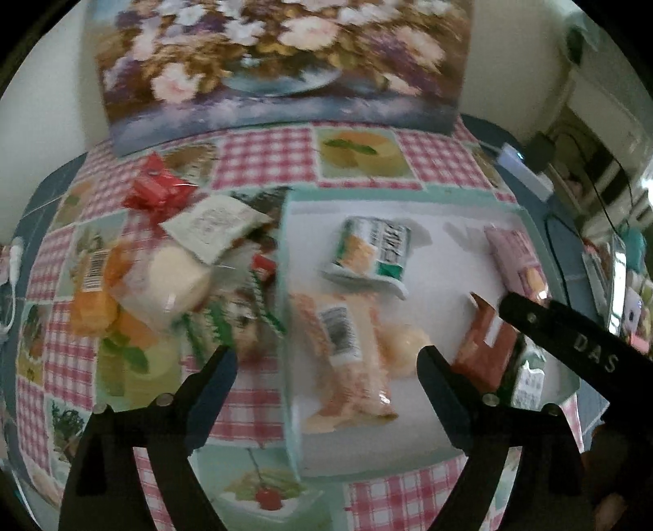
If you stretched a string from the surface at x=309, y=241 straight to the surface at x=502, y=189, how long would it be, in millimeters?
302 millimeters.
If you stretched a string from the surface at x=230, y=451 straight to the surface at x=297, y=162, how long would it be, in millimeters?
302 millimeters.
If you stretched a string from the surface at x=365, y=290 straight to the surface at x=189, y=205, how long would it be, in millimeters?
210 millimeters.
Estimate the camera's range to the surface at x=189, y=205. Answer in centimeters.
24.2 centimeters.
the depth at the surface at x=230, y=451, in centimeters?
14.8 centimeters.
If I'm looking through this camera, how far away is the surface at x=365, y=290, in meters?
0.205 meters.
